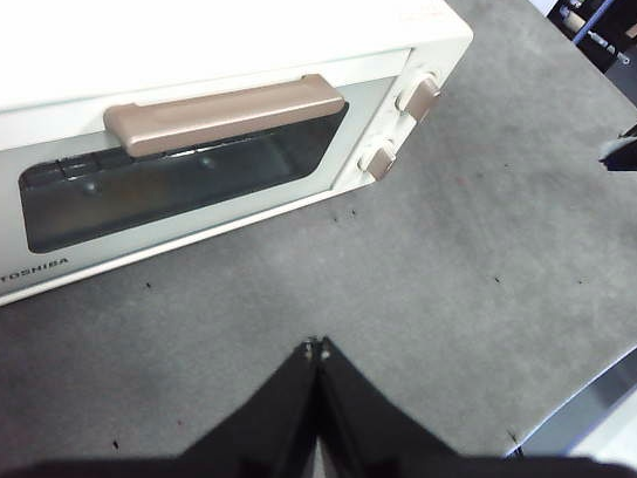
What's the camera depth reading for point (81, 456) in centimeters? Round it. 34 centimetres.
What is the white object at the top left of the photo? A toaster oven
point (472, 56) vs point (485, 423), which is further away Point (472, 56).
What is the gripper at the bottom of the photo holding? Nothing
how much farther is point (344, 234) compared to the oven seen at (168, 118)
(in centimeters) Round it. 26 centimetres.
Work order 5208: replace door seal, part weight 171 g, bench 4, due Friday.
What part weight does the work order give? The work order gives a part weight of 171 g.
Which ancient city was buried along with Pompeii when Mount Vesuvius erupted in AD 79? Herculaneum was also buried when Mount Vesuvius erupted in AD 79.
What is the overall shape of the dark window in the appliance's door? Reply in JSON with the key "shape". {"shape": "rectangle with rounded corners"}
